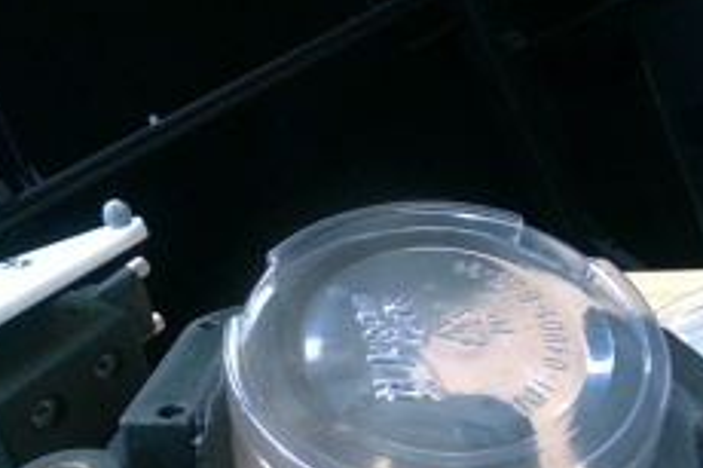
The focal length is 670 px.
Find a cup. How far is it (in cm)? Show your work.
Pixel: (447, 362)
Edges: (236, 448), (652, 448)
Apparent size = 652 − 236 = 416 px
Real size ≈ 4.7 cm
Distance from the camera = focal length × real size ÷ apparent size = 670 × 4.7 ÷ 416 = 7.6 cm
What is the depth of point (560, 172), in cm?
152.8
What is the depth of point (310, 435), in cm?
7.3
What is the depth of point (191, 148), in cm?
116.3
